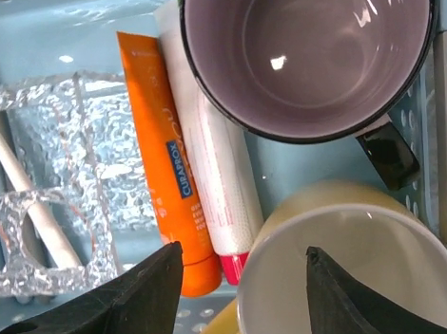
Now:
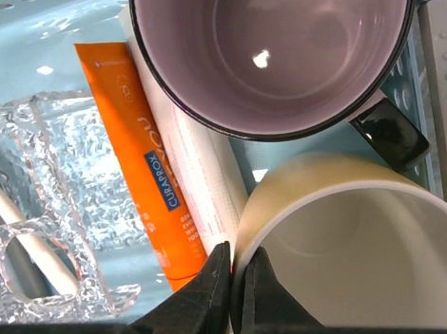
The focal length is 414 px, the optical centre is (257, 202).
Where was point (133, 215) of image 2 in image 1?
[143, 202]
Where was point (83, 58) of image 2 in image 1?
[122, 45]
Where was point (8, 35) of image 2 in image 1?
[45, 18]
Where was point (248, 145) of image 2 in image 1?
[262, 148]
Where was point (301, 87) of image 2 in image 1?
[316, 96]
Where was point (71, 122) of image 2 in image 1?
[96, 107]
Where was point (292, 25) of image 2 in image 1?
[315, 38]
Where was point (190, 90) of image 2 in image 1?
[222, 82]
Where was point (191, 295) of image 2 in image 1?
on the gripper
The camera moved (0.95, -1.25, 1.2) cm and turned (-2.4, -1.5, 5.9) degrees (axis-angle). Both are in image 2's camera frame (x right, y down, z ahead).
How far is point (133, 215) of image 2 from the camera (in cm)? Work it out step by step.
Same point in image 1: (143, 202)
Lens distortion: small
With the camera's turn undone = (143, 202) rotated by (2.4, 1.5, -5.9) degrees = (154, 196)
Shift in x = 154 − 133 = 21 px
Pixels from centre = 154 − 257 = -103 px
Depth = (focal length × move right − pixels from centre × move ahead) / shift = (414 × 0.95 − (-103) × 1.2) / 21 = (393.3 − (-123.6)) / 21 = 516.9 / 21 = 24.6 cm
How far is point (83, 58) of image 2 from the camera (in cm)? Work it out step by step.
Same point in image 1: (122, 45)
Lens distortion: small
With the camera's turn undone = (122, 45) rotated by (2.4, 1.5, -5.9) degrees = (115, 41)
Shift in x = 115 − 83 = 32 px
Pixels from centre = 115 − 257 = -142 px
Depth = (focal length × move right − pixels from centre × move ahead) / shift = (414 × 0.95 − (-142) × 1.2) / 32 = (393.3 − (-170.4)) / 32 = 563.7 / 32 = 17.6 cm
